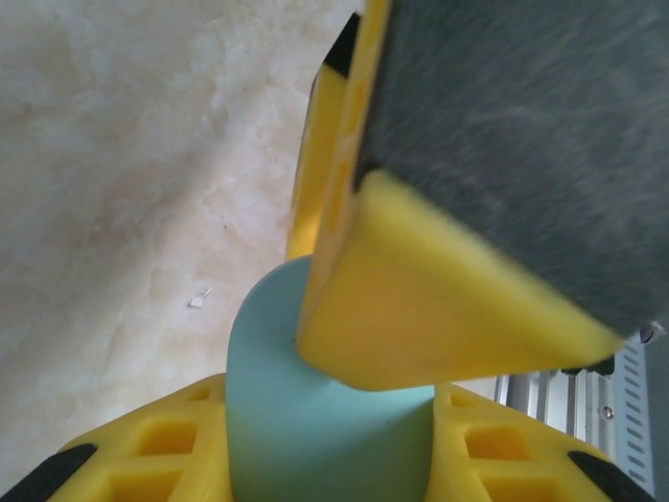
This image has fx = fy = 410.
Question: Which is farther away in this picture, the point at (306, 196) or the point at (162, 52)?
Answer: point at (162, 52)

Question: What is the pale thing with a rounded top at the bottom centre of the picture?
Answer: A smooth, light blue-green object

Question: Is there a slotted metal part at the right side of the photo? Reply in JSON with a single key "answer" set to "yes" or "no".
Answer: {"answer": "yes"}

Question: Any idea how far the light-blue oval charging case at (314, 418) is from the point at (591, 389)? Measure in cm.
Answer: 35.1

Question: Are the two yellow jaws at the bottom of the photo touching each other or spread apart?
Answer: They are spread apart, with an object between them.

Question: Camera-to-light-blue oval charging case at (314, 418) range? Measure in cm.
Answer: 7.4

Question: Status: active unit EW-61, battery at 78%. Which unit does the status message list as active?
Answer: The active unit is EW-61.

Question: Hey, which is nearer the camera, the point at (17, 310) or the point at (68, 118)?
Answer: point at (17, 310)

